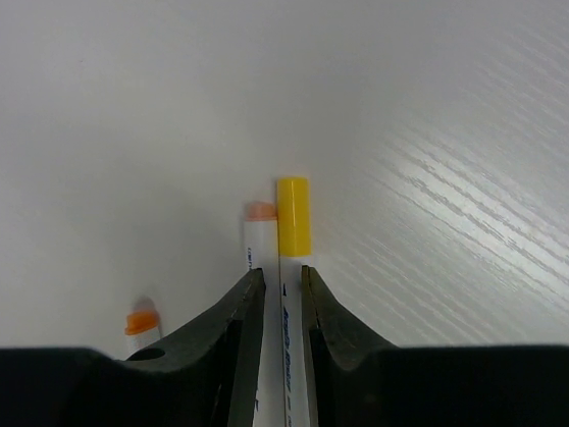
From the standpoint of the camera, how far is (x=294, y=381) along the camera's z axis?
159 millimetres

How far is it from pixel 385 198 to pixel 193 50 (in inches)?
3.77

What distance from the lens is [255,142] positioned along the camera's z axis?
0.523ft

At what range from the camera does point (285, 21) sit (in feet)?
0.519

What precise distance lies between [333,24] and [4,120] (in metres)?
0.140

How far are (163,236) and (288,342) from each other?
65mm

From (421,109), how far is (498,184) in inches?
1.62

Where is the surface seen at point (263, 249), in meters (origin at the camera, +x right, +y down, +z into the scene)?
(-0.008, 0.014, 0.156)

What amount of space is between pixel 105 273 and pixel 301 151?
0.094 meters

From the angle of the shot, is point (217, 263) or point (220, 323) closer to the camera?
point (220, 323)

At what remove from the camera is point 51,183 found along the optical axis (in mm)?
168

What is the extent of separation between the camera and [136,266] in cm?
16.5

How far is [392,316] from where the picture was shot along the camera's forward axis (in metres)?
0.156

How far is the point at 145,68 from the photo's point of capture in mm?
164

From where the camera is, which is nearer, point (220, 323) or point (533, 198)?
point (220, 323)

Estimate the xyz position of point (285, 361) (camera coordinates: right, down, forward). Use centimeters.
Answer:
(0.0, 5.9, 15.9)

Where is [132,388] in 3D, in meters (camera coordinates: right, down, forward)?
(-0.015, 0.017, 0.039)

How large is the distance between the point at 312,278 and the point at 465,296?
0.220 ft

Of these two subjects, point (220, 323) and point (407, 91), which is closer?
point (220, 323)

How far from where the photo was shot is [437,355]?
3.3 cm

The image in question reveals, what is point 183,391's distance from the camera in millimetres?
47
